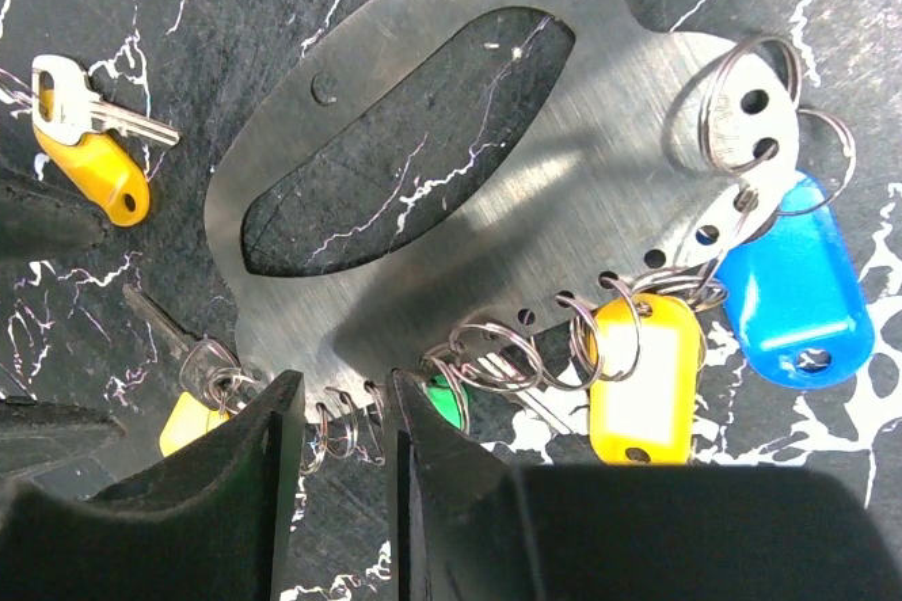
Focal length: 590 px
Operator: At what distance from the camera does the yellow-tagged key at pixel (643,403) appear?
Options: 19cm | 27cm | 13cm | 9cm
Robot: 13cm
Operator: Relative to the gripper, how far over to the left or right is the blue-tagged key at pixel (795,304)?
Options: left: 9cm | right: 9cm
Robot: right: 9cm
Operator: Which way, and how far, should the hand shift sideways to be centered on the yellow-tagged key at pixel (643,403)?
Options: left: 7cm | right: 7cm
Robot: right: 7cm
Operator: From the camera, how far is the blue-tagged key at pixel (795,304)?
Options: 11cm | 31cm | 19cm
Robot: 11cm
